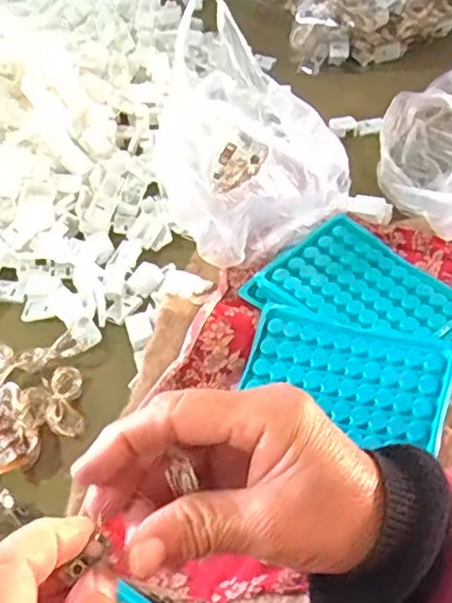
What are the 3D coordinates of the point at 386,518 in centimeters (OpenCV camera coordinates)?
(6.4, 8.7, 24.8)

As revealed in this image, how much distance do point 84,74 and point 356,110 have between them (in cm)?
30.1

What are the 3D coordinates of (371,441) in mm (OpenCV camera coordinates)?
(87, 84, 375)

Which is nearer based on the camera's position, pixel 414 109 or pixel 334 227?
pixel 334 227

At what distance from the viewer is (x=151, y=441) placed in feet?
0.858

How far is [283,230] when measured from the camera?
478 mm

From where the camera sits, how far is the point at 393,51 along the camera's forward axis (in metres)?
0.687

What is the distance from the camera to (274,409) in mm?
258

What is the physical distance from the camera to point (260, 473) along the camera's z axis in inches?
10.10

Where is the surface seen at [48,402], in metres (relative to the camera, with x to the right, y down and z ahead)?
(-0.117, 0.067, 0.419)

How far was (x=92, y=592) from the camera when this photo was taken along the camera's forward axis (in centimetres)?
23.0

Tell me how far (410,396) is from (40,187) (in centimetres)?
34.4

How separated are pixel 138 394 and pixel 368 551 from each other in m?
0.210

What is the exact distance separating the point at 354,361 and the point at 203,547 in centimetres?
19.2

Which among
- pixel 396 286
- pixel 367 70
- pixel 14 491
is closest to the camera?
pixel 14 491

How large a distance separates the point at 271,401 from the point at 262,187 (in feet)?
0.618

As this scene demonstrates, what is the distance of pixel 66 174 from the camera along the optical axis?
0.562 meters

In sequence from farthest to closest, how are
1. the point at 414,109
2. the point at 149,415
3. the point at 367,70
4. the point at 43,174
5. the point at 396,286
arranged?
the point at 367,70 > the point at 414,109 > the point at 43,174 > the point at 396,286 > the point at 149,415

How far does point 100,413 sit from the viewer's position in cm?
42.1

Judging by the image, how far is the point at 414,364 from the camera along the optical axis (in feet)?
1.293

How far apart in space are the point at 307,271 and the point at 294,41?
345 mm

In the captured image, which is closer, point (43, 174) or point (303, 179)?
point (303, 179)
